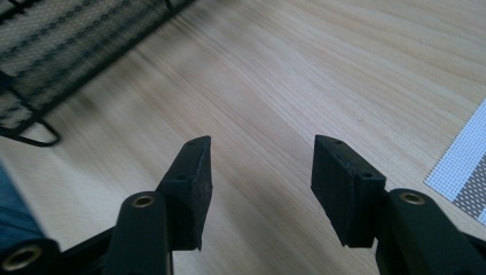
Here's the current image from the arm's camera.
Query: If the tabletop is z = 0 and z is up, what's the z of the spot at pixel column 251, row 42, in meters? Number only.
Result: 0.00
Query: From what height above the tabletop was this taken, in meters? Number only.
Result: 0.13
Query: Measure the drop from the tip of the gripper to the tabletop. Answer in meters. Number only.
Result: 0.02
